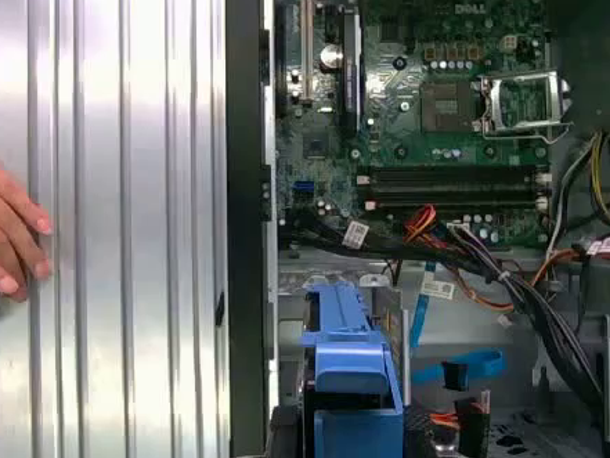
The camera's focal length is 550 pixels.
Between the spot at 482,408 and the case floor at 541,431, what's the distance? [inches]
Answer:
7 inches
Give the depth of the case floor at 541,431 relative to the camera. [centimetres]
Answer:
44 centimetres
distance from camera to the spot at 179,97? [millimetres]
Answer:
477 millimetres
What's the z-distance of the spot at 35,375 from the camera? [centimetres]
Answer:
47 centimetres
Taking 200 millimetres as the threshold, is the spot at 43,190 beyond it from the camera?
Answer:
Yes
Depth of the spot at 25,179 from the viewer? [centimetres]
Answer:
47 centimetres
